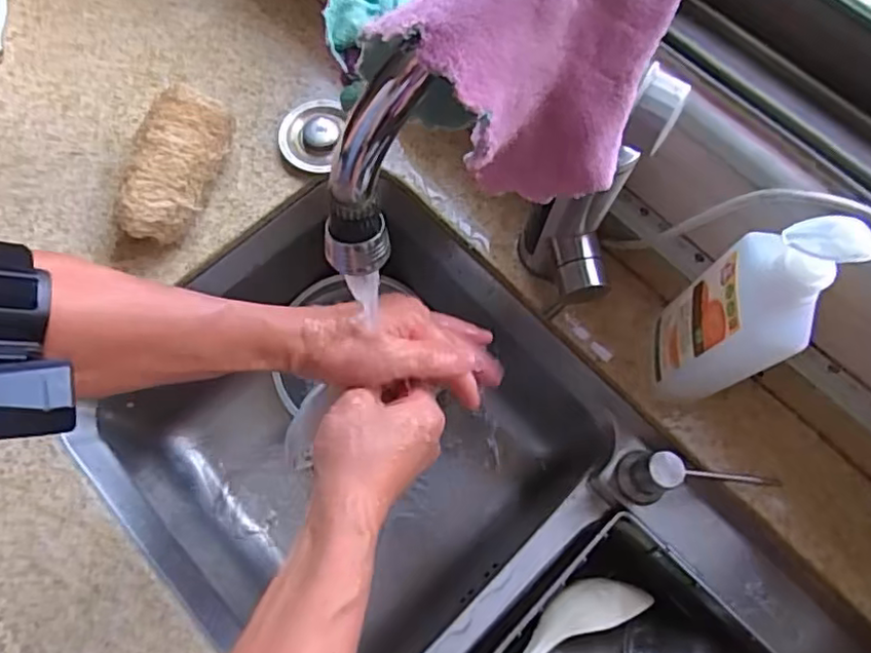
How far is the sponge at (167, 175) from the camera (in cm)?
60.2
